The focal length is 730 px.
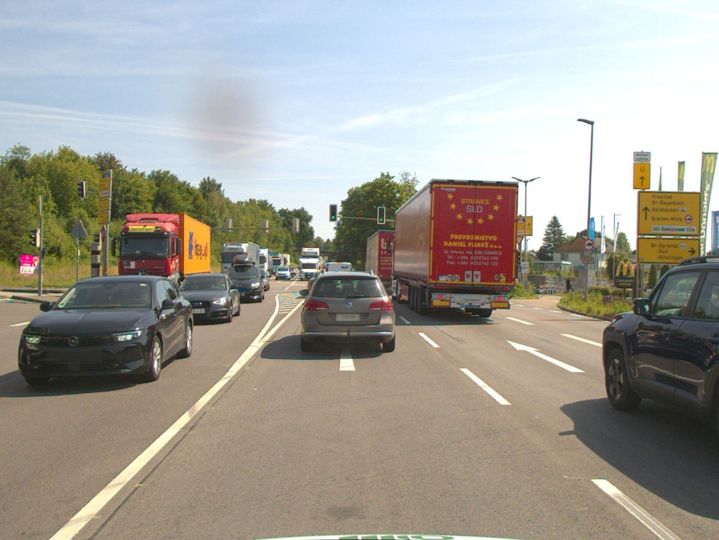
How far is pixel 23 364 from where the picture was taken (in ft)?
41.4

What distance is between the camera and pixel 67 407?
8.46 meters

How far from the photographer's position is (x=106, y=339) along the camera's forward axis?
9.97 meters

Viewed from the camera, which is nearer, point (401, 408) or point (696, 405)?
point (696, 405)

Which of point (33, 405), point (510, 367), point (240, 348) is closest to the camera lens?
point (33, 405)

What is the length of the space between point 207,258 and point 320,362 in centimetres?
3403

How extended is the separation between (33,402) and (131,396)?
1135mm

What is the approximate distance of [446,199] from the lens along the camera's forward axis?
2097 cm

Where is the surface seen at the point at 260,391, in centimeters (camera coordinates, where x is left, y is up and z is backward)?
(126, -147, -923)

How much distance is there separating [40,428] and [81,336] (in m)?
2.70

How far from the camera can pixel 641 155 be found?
25.5 metres

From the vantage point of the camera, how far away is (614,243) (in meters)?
72.8

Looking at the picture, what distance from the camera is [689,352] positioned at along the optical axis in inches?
260

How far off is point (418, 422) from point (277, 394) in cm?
219

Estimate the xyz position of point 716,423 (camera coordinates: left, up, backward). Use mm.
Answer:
(-3127, -1282, -6365)

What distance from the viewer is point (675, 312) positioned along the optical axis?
714 cm

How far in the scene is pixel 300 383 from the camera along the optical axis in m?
9.83

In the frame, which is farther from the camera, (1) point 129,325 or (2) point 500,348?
(2) point 500,348

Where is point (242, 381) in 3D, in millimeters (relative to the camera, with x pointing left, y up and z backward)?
(1603, -1460, -9967)

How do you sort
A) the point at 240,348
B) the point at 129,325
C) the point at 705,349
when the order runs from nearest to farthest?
1. the point at 705,349
2. the point at 129,325
3. the point at 240,348

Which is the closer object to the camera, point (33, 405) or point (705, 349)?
point (705, 349)

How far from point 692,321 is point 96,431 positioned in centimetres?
577

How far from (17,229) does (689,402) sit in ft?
200
